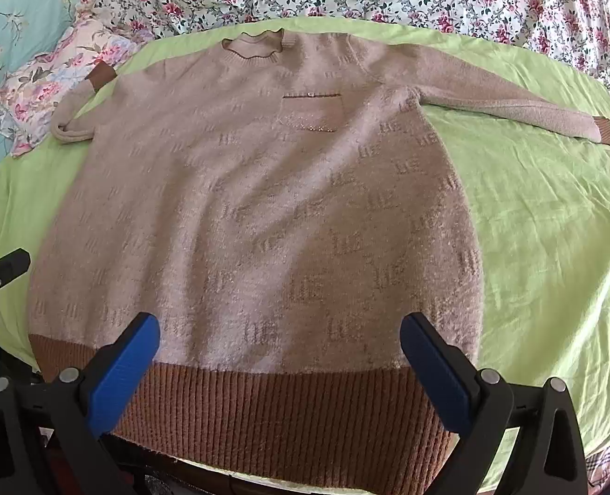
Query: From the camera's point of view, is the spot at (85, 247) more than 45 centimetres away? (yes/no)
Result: No.
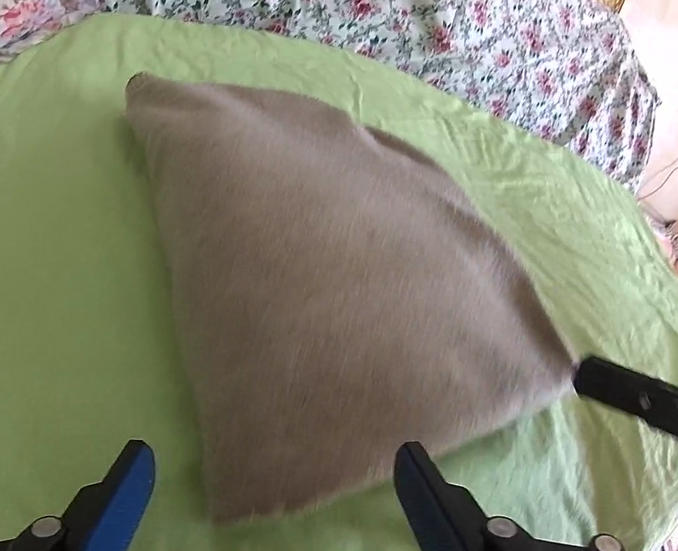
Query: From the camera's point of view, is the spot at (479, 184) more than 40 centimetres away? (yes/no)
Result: Yes.
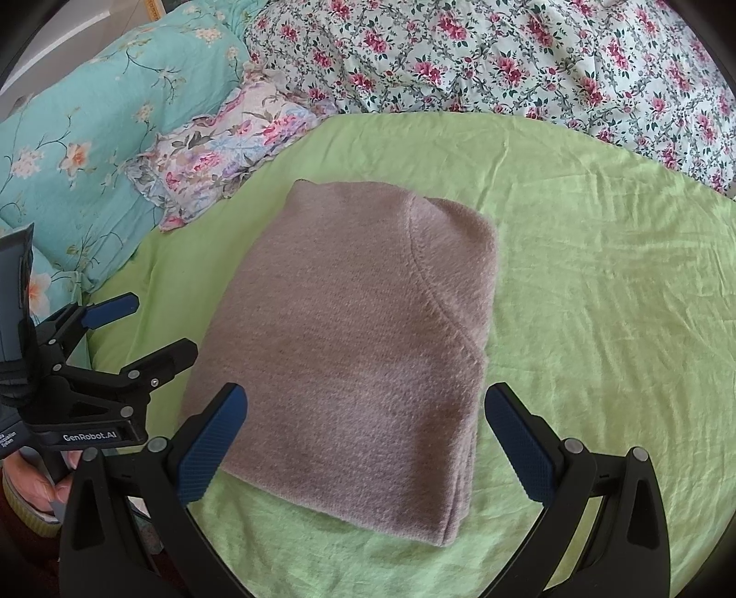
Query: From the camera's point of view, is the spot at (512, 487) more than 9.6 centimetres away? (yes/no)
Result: Yes.
